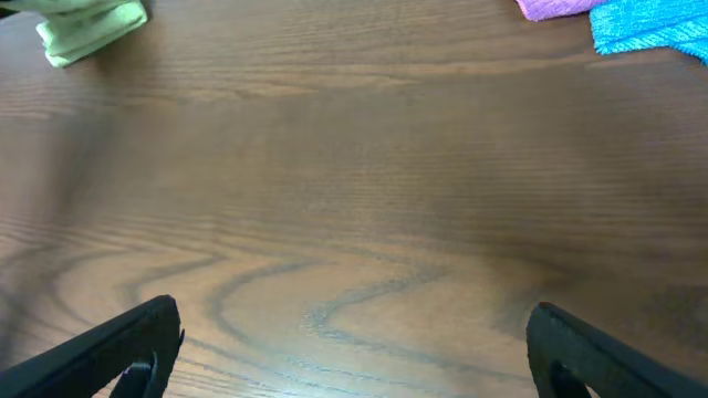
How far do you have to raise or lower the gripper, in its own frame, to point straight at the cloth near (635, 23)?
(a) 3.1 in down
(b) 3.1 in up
(b)
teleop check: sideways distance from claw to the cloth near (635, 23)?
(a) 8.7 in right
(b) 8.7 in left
(a)
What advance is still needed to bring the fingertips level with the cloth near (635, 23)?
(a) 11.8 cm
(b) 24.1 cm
(b)
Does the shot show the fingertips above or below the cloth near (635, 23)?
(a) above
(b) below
(b)
